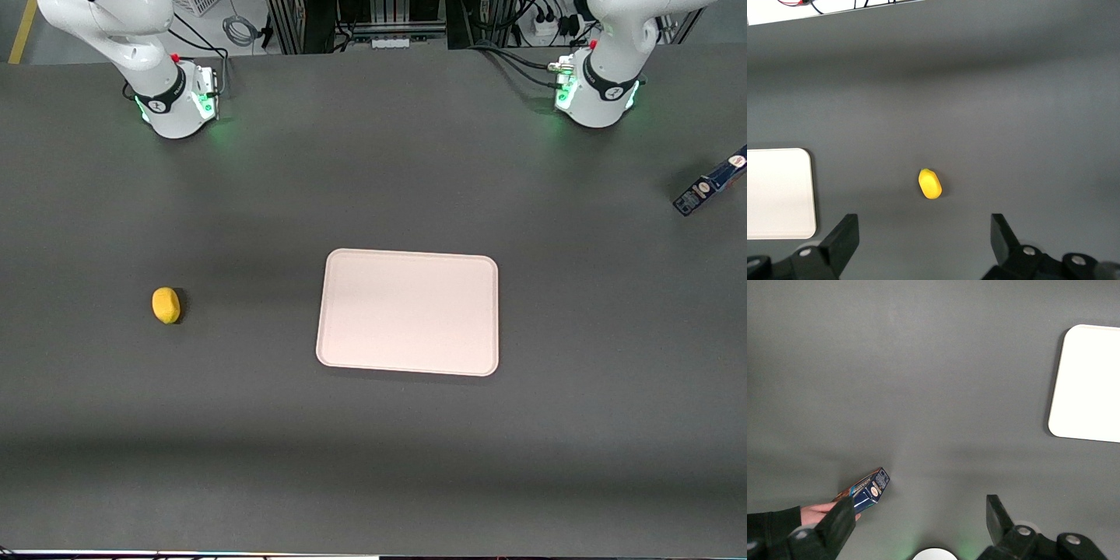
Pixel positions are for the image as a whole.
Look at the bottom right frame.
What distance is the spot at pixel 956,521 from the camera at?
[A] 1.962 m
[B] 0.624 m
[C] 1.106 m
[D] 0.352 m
B
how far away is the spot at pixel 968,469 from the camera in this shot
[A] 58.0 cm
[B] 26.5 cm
A
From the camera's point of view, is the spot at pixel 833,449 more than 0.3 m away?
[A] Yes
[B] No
A
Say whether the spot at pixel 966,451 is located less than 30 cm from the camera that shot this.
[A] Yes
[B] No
B
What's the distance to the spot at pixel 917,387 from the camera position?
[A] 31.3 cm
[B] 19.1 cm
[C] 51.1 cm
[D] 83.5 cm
C
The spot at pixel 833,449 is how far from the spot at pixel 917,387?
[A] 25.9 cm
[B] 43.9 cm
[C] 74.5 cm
A
